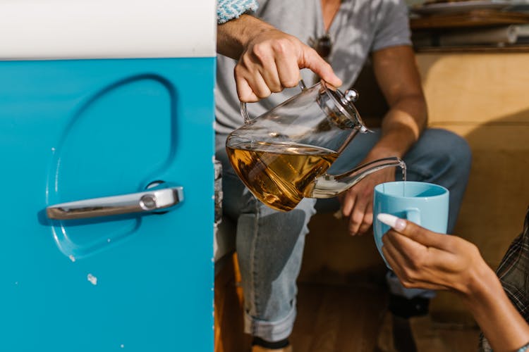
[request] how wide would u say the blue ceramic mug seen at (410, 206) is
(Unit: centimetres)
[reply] Best guess: 8.8 centimetres.
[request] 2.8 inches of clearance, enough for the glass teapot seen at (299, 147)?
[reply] no
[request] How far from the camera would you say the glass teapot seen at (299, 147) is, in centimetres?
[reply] Its depth is about 106.1 centimetres.
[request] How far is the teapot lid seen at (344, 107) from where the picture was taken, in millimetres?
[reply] About 1054 millimetres.
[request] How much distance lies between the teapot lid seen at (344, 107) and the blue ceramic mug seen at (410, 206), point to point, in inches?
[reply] Best guess: 5.6 inches.
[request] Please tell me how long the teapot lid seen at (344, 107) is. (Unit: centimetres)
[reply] Around 7.8 centimetres, longest side.
